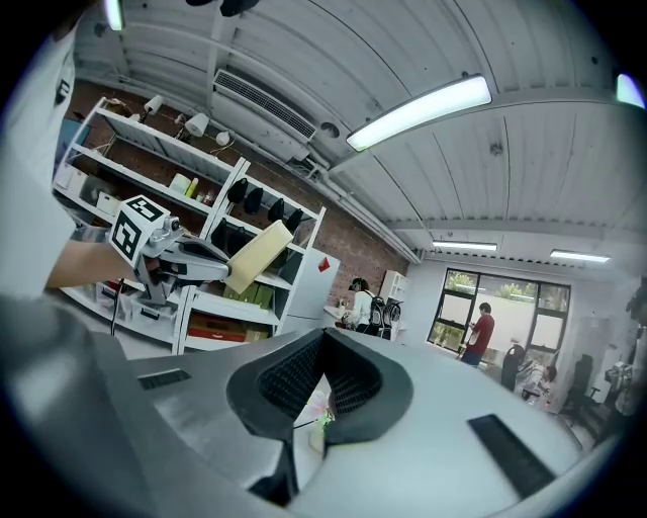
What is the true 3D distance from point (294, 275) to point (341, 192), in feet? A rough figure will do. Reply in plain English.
Point (341, 192) lies at a distance from point (294, 275) of about 5 ft.
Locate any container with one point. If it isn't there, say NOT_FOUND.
(260, 254)
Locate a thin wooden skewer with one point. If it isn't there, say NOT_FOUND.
NOT_FOUND
